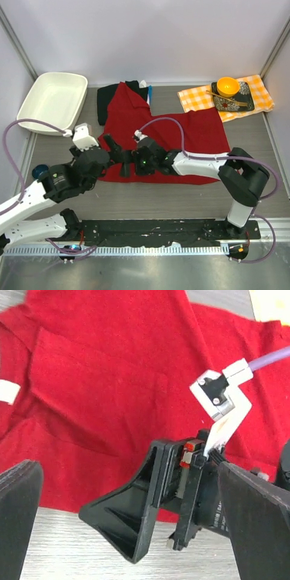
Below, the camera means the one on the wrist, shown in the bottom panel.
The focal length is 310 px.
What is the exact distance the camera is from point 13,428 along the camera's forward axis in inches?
13.53

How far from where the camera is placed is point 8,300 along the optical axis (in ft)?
1.243

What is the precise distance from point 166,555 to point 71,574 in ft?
0.405

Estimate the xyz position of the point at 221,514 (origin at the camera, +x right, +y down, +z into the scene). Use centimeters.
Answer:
(6.1, 6.3, 24.5)

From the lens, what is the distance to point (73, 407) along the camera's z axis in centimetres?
38.1

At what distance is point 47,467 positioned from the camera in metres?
0.354

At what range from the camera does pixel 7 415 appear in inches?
13.54

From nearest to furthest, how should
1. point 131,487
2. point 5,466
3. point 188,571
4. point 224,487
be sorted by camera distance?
point 224,487, point 131,487, point 5,466, point 188,571

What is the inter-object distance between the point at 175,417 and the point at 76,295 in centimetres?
20.8

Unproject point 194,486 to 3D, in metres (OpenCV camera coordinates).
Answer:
(0.039, 0.040, 0.243)

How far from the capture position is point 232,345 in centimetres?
52.1

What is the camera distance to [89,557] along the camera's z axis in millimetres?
359

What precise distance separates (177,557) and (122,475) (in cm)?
13.3

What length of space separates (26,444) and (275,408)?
41.4cm

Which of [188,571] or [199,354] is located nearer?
[188,571]

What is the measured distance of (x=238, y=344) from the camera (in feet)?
1.732

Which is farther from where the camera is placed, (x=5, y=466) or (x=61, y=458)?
(x=61, y=458)

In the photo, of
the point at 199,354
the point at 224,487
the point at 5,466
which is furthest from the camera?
the point at 199,354

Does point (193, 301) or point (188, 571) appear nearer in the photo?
point (188, 571)

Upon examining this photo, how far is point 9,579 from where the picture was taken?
11.1cm

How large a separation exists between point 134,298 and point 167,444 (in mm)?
273

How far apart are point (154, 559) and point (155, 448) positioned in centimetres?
22.2

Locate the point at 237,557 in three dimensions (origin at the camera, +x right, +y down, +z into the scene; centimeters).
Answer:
(3.8, 5.1, 12.7)
